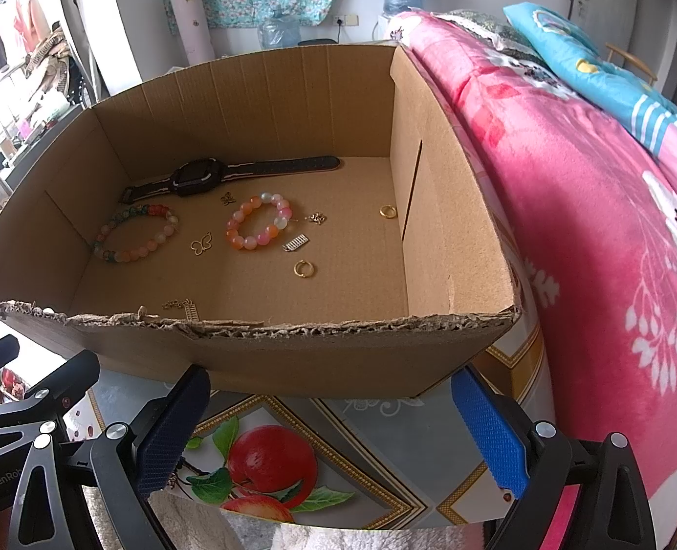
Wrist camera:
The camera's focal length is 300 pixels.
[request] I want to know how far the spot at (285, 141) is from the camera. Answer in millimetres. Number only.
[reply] 253
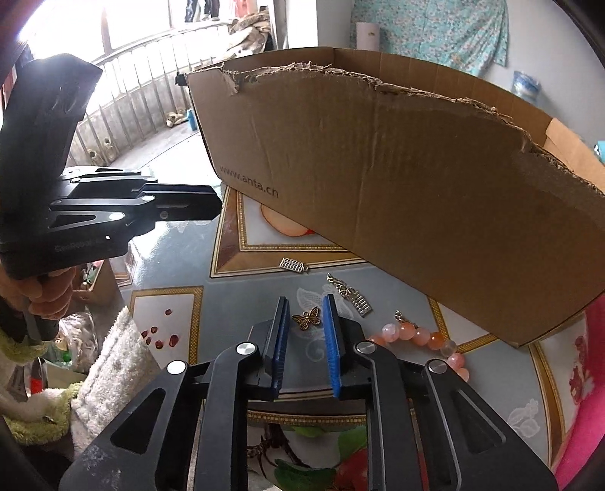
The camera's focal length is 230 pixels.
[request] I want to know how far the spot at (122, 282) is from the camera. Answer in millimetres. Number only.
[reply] 143
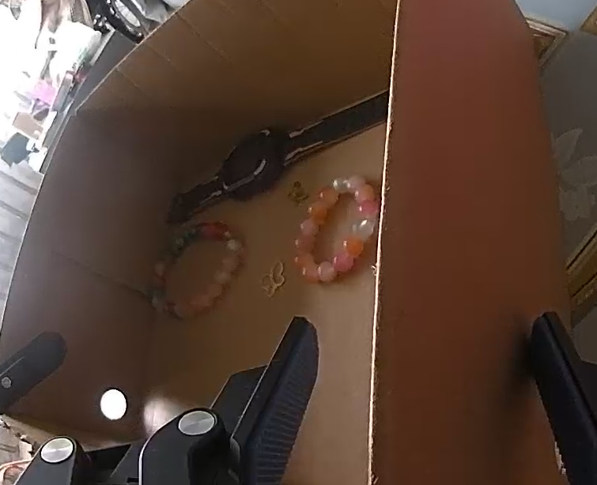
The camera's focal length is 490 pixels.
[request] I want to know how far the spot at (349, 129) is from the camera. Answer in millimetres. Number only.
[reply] 269
